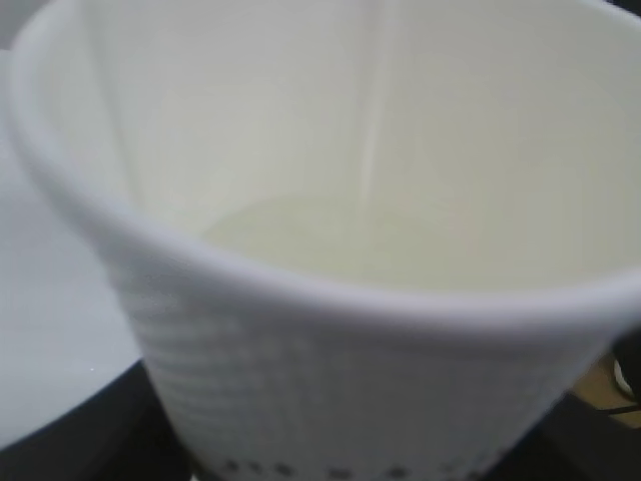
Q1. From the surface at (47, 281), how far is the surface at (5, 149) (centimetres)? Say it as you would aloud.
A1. Thirteen centimetres.

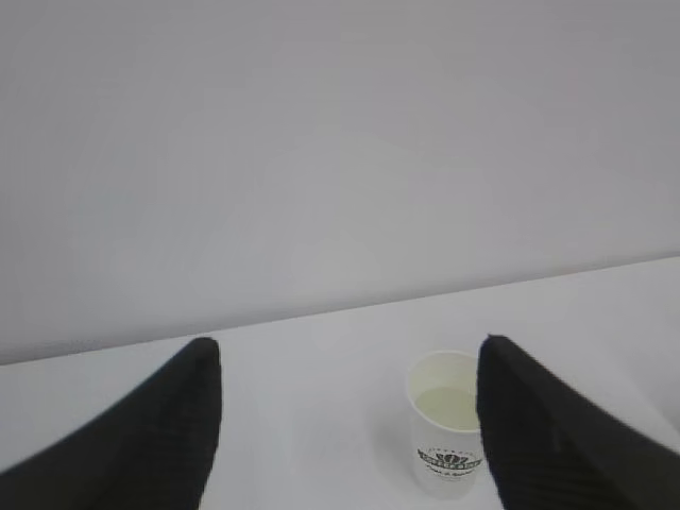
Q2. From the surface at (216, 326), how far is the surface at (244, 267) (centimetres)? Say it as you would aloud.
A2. Eleven centimetres.

